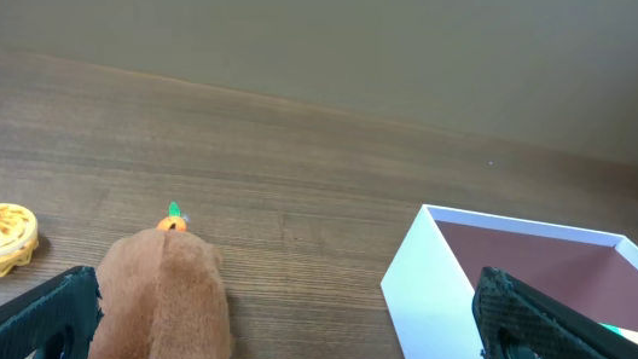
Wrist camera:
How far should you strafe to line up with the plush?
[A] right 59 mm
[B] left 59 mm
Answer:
[B]
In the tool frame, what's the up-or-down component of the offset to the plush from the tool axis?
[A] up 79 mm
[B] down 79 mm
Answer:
[B]
